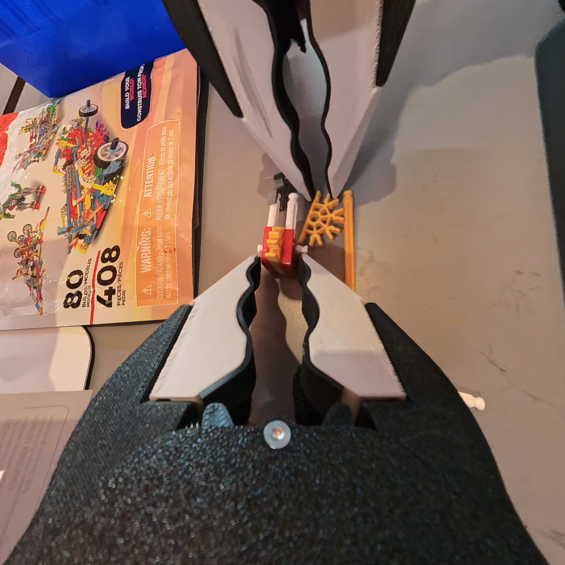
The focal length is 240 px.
**what is distance of the surface at 406,80 to the camera
Measure in millimeters. Answer in a sentence.**
The camera is 173 millimetres from the surface at 406,80.

**I want the one farther from the camera, the surface at 68,209 or the surface at 187,295. Answer in a sentence.**
My answer is the surface at 68,209.

**Tell me the distance from the viewpoint to the surface at 342,223. Measure in millimeters. Tell me briefly.**
Around 160 millimetres.

**Quick one: depth of the surface at 216,357 in millimeters? Answer in a sentence.**
The depth is 73 millimetres.

